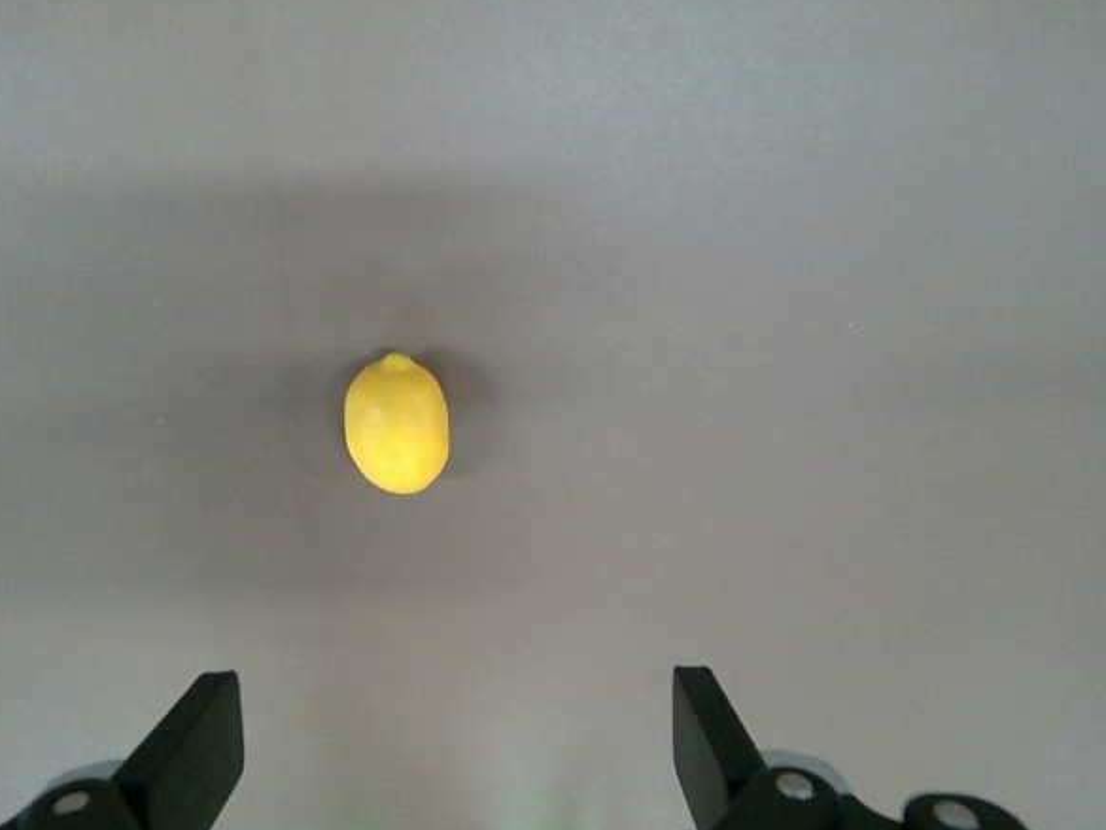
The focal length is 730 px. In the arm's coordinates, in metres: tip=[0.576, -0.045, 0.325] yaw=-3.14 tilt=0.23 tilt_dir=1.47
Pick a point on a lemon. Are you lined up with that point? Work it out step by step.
Lemon: pixel (397, 420)
Going straight down, the gripper lands at: (495, 336)
Gap right in the image ≈ -0.056 m
Gap up in the image ≈ -0.037 m
Image right, in the arm's axes = (cos(yaw), sin(yaw)) = (cos(-3.14), sin(-3.14)) = (-1.000, -0.002)
Image up, in the arm's axes = (-sin(yaw), cos(yaw)) = (0.002, -1.000)
Move = gap right × image right + gap up × image up = -0.056 × (-1.000, -0.002) + (-0.037) × (0.002, -1.000) = (0.056, 0.037) m
Target = tip + move = (0.576, -0.045) + (0.056, 0.037) = (0.632, -0.008) m
Distance to move = √(0.056² + 0.037²) = 0.067 m
Lined up (within 0.02 m)? 0.067 ≥ 0.02, so no
